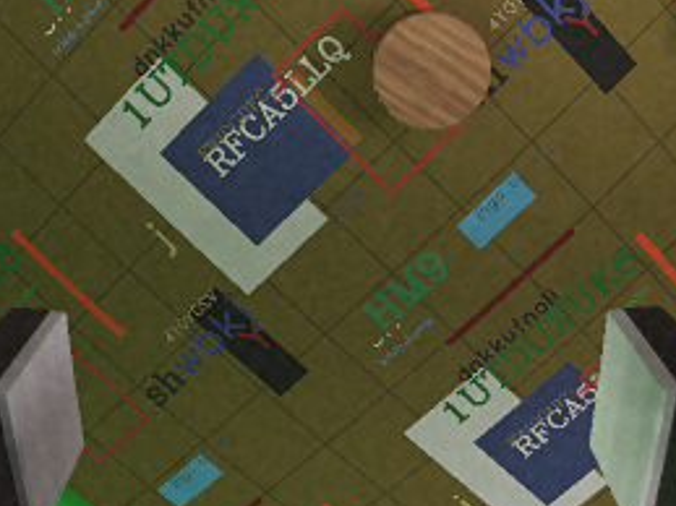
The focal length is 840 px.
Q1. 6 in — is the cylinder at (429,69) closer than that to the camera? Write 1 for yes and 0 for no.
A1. 0

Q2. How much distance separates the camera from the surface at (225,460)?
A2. about 15.2 in

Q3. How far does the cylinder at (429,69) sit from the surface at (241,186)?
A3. about 3.6 in

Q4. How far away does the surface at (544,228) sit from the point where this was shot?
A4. about 13.7 in

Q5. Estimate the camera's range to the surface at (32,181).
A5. about 13.5 in

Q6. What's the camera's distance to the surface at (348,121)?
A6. about 13.1 in

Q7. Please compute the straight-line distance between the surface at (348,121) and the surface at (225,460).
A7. about 6.7 in

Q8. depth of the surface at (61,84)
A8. about 13.0 in

